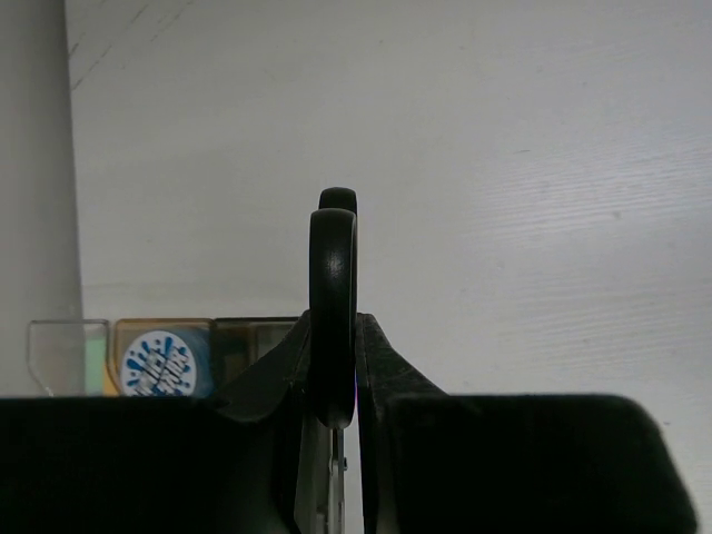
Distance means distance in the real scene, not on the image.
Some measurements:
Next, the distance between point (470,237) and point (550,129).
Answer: 10.1 cm
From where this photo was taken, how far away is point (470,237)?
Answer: 33.1 cm
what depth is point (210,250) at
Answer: 37.3 cm
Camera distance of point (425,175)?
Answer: 34.2 cm
